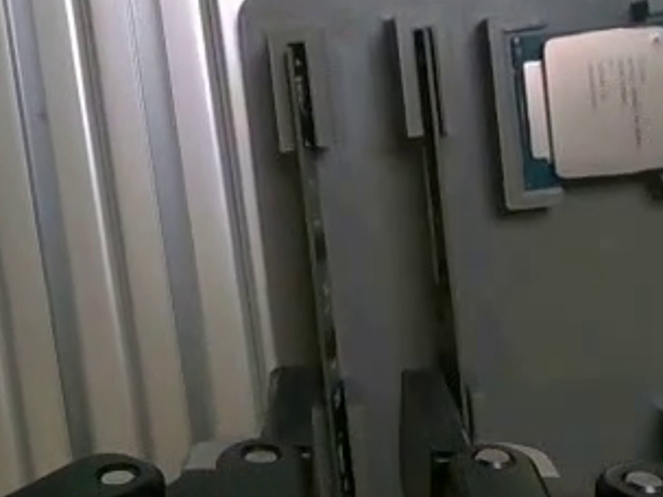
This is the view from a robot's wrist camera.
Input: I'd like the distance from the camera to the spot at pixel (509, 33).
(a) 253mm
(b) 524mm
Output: (a)
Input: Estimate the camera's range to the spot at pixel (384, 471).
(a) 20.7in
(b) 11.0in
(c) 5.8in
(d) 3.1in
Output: (b)
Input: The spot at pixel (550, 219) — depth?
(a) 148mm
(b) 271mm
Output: (b)
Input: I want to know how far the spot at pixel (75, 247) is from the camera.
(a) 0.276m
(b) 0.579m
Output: (a)
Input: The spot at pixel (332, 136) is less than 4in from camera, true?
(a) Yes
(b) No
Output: (b)
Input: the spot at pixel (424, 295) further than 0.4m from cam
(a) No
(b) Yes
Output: (a)
